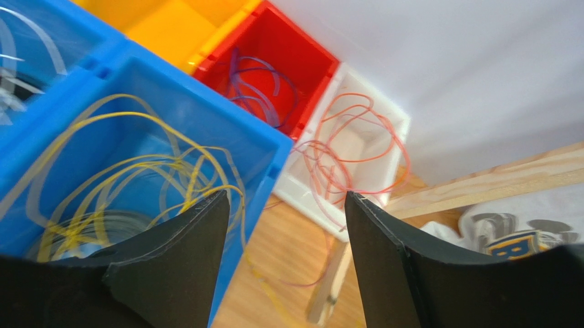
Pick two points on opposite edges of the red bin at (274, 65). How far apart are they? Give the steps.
Actual size ~ 11.9 cm
Opposite edges: (226, 37), (321, 97)
Size in pixels = sqrt((321 - 226)**2 + (97 - 37)**2) = 112 px
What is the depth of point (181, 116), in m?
0.25
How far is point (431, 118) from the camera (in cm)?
38.3
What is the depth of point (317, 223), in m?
0.36
